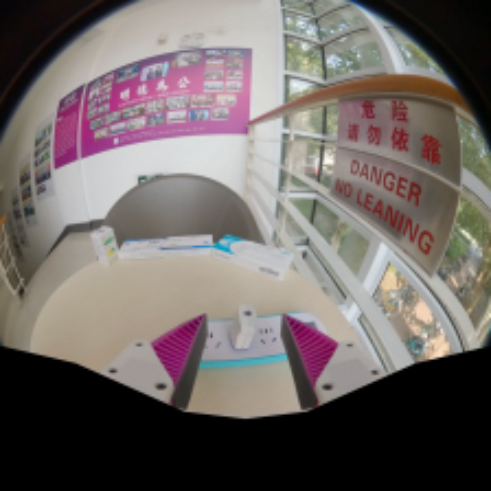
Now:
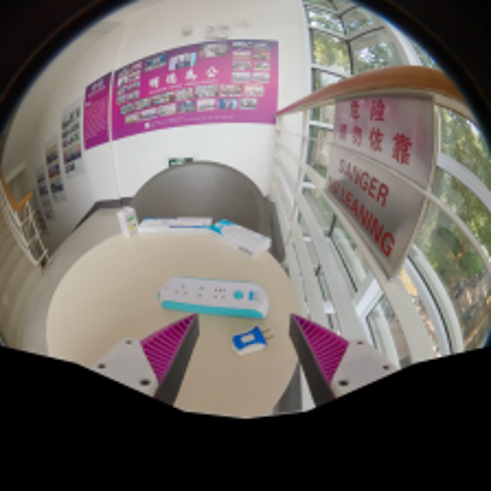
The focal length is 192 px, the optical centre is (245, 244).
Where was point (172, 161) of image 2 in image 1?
[141, 178]
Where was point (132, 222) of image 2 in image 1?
[110, 246]
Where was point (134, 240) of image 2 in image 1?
[115, 268]
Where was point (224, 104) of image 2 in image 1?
[195, 115]
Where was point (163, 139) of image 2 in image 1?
[132, 155]
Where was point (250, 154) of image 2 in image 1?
[223, 167]
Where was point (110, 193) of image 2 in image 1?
[80, 216]
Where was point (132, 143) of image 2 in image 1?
[101, 160]
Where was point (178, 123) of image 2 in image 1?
[148, 137]
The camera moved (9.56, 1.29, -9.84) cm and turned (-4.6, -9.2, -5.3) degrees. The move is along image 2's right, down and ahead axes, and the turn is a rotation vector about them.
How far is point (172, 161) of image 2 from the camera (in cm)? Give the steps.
In image 1: (141, 178)
Lens distortion: too large to triangulate
Depth ~ 211.7 cm
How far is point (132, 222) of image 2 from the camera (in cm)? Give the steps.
In image 1: (110, 246)
Lens distortion: too large to triangulate
Depth ~ 49.3 cm
